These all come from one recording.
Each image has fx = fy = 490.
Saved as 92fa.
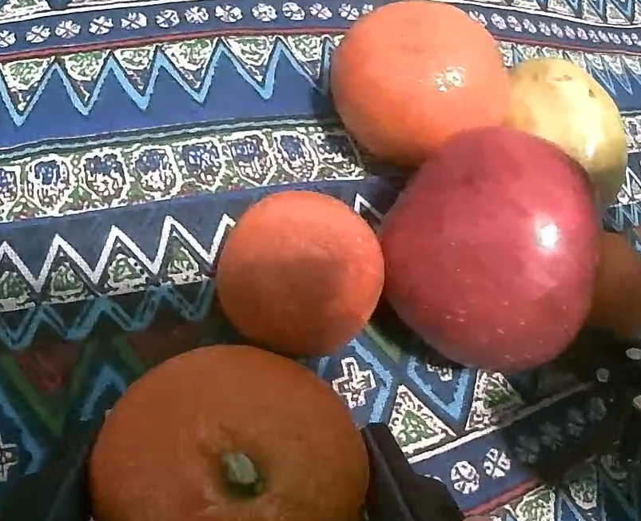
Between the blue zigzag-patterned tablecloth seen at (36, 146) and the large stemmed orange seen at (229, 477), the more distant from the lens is the blue zigzag-patterned tablecloth.
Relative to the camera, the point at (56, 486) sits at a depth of 0.073 m.
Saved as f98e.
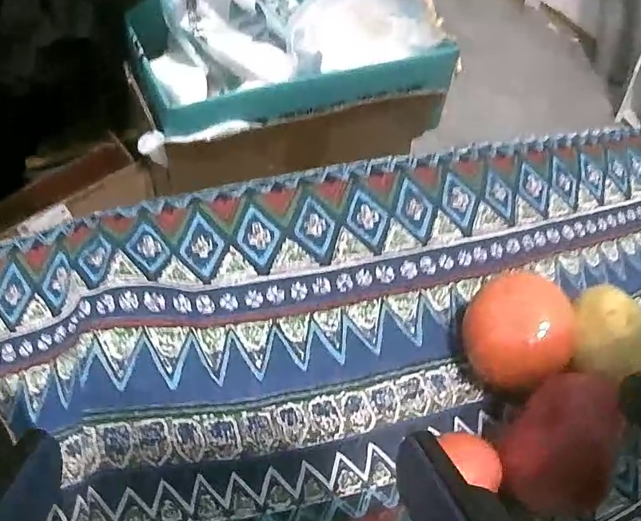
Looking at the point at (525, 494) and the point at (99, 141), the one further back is the point at (99, 141).
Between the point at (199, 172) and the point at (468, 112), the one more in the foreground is the point at (199, 172).
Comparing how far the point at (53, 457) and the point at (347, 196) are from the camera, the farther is the point at (347, 196).
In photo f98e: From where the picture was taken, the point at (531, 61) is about 1.298 m away.
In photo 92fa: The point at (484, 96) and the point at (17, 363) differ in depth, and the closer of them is the point at (17, 363).
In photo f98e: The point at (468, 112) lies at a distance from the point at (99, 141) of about 0.815 m.
